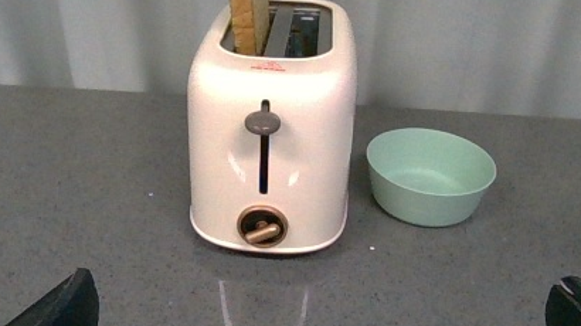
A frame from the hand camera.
What's the green bowl's width? Give it in millimeters. No need to be exact. Say it as you would aloud. One hundred thirteen millimetres.
Which one is closer up, the toaster or the green bowl? The toaster.
